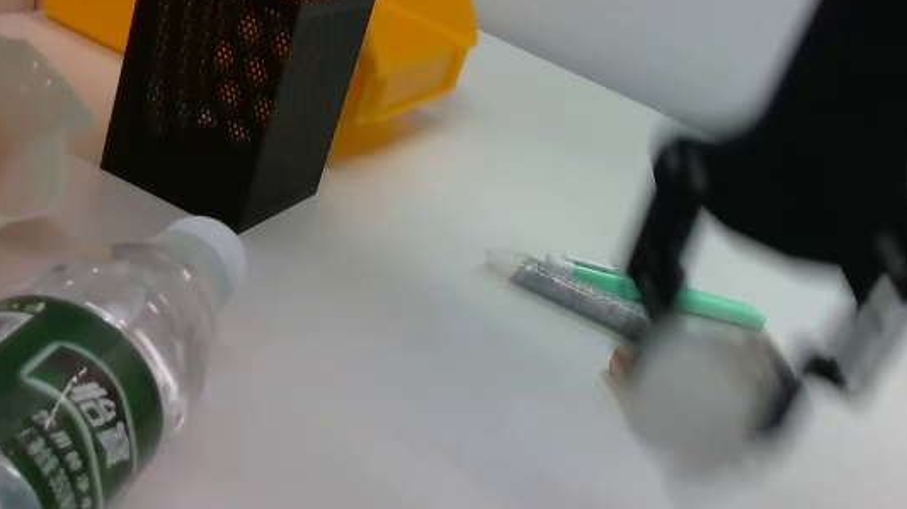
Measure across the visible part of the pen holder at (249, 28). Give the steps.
Real size ≈ 9.5 cm
Opposite edges: (127, 44), (340, 108)
Apparent size = √((340 - 127)² + (108 - 44)²) = 222 px
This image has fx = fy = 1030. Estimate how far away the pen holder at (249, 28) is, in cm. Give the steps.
Depth = focal length × real size / apparent size = 1030 × 9.5 / 222 = 44.1 cm
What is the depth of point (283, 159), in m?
0.456
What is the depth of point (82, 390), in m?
0.244
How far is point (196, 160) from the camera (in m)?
0.442
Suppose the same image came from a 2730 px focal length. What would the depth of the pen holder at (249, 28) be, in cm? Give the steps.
Depth = focal length × real size / apparent size = 2730 × 9.5 / 222 = 116.8 cm
